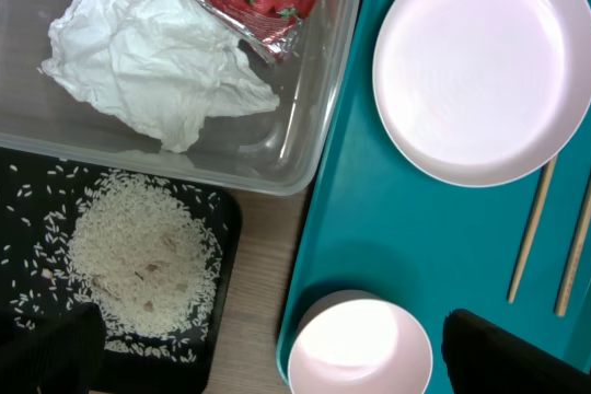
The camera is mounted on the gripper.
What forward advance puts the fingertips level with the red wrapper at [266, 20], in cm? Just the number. 21.6
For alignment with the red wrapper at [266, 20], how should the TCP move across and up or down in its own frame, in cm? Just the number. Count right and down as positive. (-0.7, -7.5)
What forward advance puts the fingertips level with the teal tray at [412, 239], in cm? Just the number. 20.4
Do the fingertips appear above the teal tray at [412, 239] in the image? Nope.
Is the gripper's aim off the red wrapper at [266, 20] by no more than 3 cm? Nope.
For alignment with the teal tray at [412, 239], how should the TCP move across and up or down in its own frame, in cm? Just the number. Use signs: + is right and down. (12.4, 10.4)
